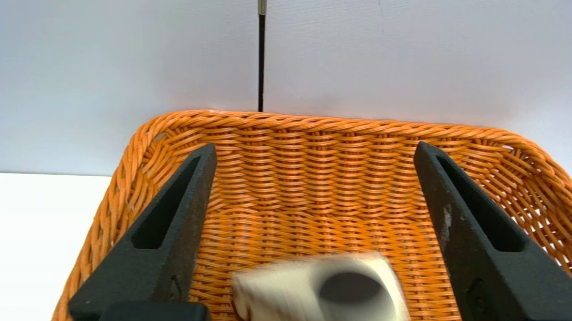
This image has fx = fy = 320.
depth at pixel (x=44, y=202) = 27.5 centimeters
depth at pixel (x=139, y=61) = 20.4 centimeters
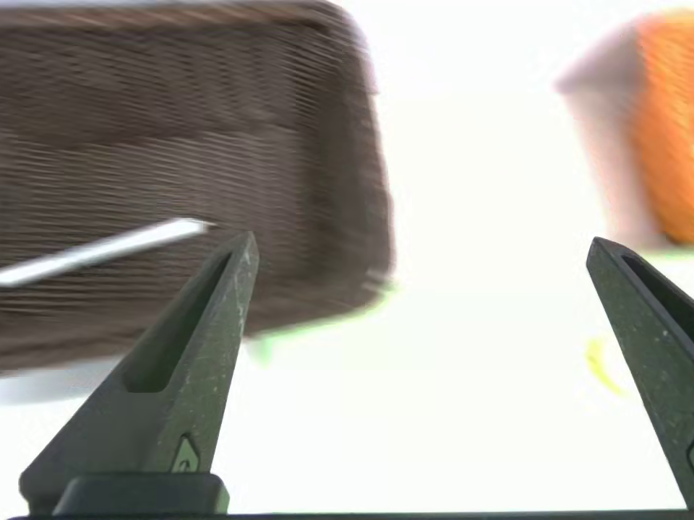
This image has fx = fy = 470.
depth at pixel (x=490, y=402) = 32.4 centimeters
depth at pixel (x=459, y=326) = 34.0 centimeters
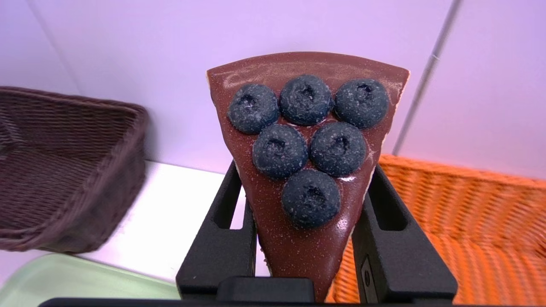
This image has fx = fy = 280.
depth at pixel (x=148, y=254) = 32.6 centimeters
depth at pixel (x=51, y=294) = 28.9 centimeters
